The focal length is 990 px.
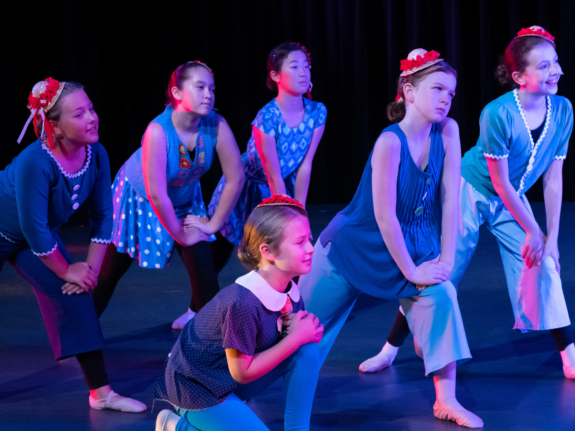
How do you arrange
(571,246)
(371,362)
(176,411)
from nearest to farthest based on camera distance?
(176,411) → (371,362) → (571,246)

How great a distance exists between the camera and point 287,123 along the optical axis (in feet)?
13.4

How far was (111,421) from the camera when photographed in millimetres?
3057

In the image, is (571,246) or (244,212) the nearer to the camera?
(244,212)

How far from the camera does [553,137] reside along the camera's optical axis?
11.3 ft

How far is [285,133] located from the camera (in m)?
4.07

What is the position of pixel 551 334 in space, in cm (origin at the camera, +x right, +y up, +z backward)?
(103, -46, -382)

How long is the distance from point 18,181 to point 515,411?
168cm

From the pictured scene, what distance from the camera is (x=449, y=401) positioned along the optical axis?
2974 mm

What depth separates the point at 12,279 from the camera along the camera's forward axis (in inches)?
223

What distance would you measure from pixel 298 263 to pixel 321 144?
6.91m

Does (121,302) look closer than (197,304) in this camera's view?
No

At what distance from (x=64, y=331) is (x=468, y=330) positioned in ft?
5.94

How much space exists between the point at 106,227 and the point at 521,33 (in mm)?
1565

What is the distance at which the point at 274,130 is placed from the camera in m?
4.05

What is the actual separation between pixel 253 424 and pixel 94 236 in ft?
3.37

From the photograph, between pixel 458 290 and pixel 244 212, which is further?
pixel 458 290

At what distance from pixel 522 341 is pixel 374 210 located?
1356 millimetres

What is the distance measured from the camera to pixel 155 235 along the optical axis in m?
3.77

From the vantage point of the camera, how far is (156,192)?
350 cm

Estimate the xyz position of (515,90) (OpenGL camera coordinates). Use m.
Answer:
(0.79, 0.43, -3.42)

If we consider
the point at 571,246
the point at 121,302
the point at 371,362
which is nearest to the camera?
the point at 371,362

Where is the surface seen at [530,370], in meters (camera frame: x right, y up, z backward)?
(0.87, -0.56, -3.51)
